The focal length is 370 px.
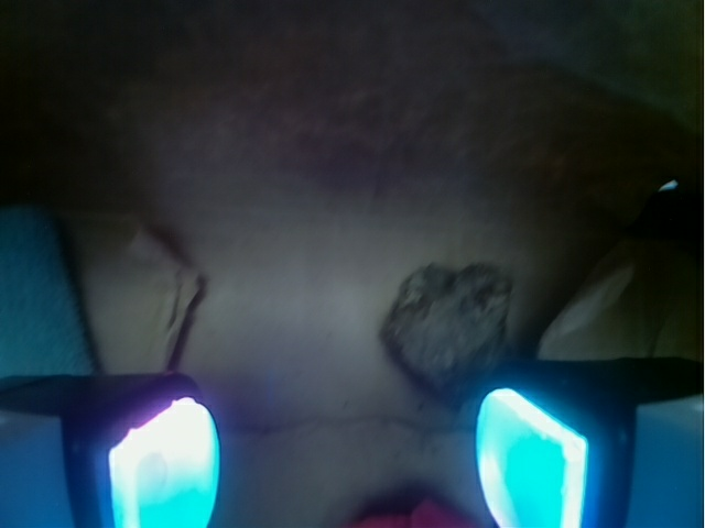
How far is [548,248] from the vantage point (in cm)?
11.2

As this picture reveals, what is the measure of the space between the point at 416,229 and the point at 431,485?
76 millimetres

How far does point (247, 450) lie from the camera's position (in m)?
0.097

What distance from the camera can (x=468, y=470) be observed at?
10.5 cm

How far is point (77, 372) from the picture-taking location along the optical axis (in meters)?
0.083

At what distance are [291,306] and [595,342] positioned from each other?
96 mm

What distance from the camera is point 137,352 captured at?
0.093 metres

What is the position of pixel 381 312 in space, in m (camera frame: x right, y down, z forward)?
(0.014, 0.013, 0.108)

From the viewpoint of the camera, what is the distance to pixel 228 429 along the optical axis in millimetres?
97

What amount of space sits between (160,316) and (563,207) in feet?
0.406

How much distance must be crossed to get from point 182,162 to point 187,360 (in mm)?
54

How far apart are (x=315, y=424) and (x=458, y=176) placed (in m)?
0.082

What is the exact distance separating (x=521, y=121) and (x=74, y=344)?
12.4 cm

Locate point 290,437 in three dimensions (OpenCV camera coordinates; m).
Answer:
(-0.012, 0.047, 0.099)

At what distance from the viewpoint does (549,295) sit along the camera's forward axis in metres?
0.111

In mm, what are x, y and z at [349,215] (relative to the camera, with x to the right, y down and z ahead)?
(4, -16, 107)

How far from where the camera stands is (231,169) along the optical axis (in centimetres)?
10.1

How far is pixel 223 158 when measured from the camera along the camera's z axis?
9.9cm
